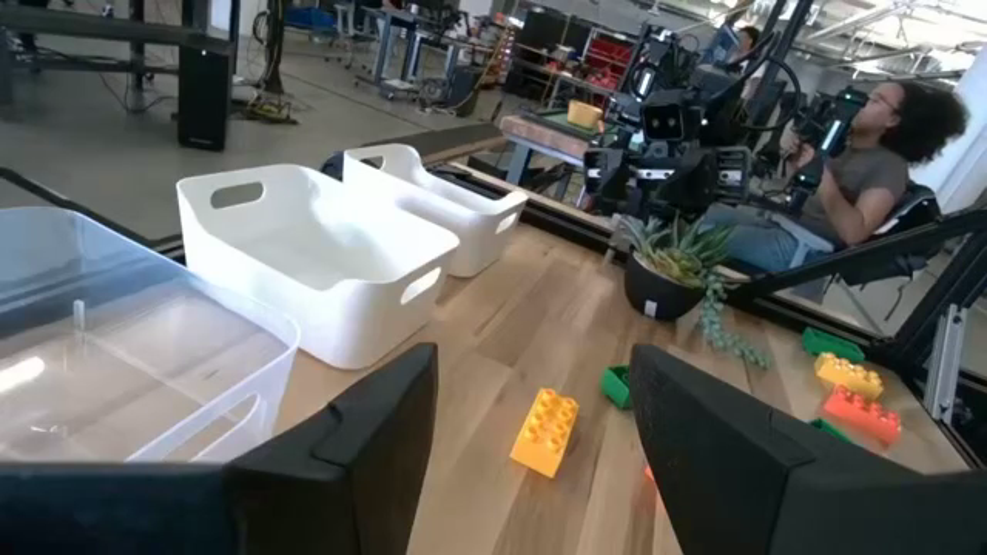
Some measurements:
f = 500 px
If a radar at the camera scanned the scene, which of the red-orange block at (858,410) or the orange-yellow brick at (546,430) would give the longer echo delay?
The red-orange block.
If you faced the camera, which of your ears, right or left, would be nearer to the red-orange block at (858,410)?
Left.
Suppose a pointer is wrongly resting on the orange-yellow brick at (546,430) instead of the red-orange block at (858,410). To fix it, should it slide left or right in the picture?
Right.
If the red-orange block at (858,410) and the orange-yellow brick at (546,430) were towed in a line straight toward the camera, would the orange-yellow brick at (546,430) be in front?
Yes.
